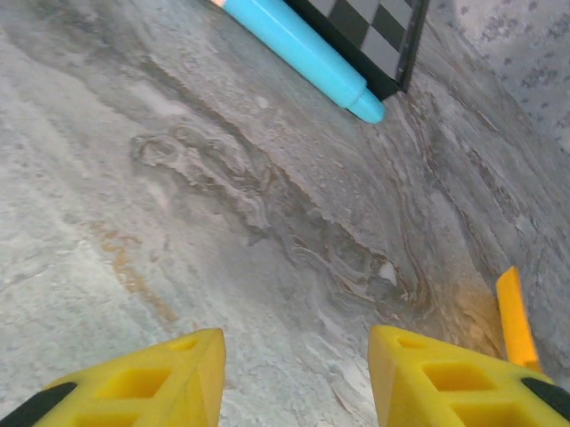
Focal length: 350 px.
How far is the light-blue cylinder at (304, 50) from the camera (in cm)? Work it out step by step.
Physical span ≈ 3.3 cm
Edges: (291, 67), (318, 34)
Apparent span = √((318 − 291)² + (67 − 34)²) = 43 px
Depth = focal length × physical span / apparent span = 350 × 3.3 / 43 = 26.9 cm
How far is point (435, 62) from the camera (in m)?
0.46
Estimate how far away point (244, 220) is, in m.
0.24
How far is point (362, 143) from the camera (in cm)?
33.2
